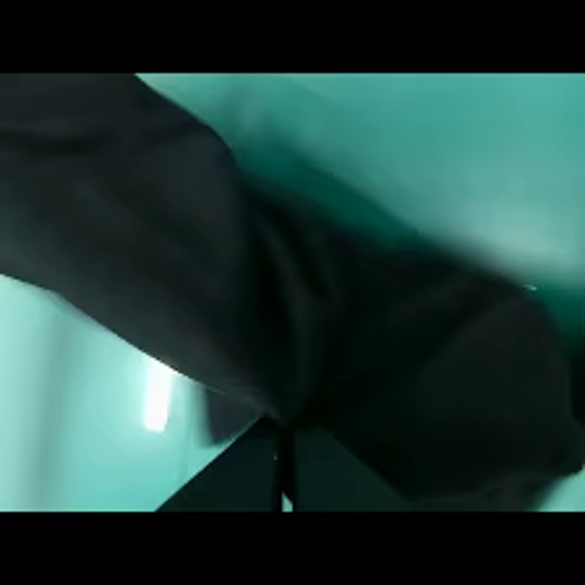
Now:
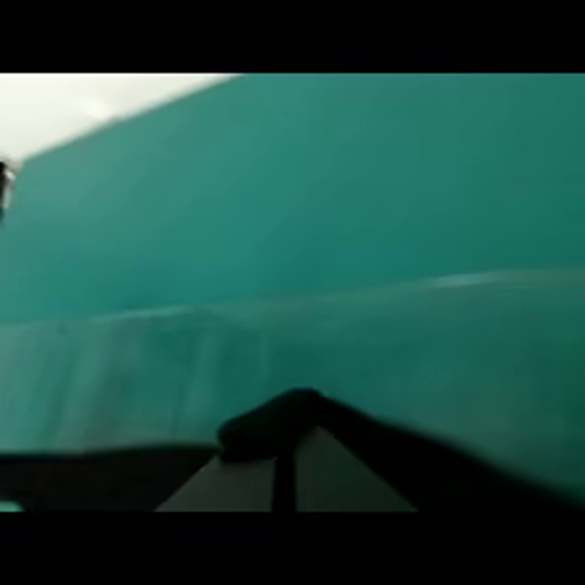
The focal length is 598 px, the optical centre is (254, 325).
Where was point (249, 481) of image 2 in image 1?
on the gripper
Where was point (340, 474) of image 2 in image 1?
on the gripper
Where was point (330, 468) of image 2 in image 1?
on the gripper
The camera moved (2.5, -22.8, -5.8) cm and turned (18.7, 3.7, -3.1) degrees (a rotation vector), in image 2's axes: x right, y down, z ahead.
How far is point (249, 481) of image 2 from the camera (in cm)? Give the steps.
Match in image 1: it moves with the camera, so can't triangulate
Depth by eye ≈ 11.9 cm
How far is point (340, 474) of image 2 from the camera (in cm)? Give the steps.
Match in image 1: it moves with the camera, so can't triangulate
Depth by eye ≈ 11.9 cm
